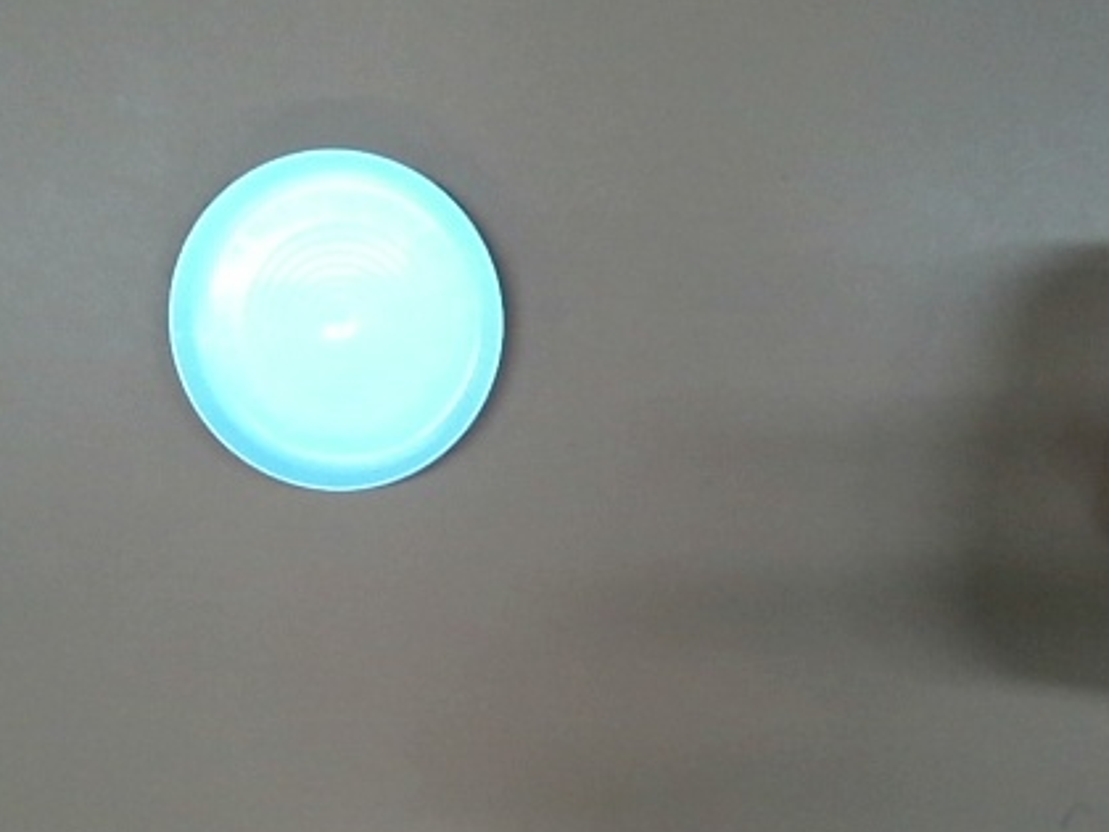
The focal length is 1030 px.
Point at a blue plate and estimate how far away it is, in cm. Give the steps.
Pixel: (339, 315)
Opposite edges: (336, 151), (336, 489)
Apparent size = 489 − 151 = 338 px
Actual size ≈ 18.5 cm
Depth = focal length × actual size ÷ apparent size = 1030 × 18.5 ÷ 338 = 56.4 cm
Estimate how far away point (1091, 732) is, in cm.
61.5
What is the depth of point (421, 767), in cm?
63.0
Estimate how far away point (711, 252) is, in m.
0.57
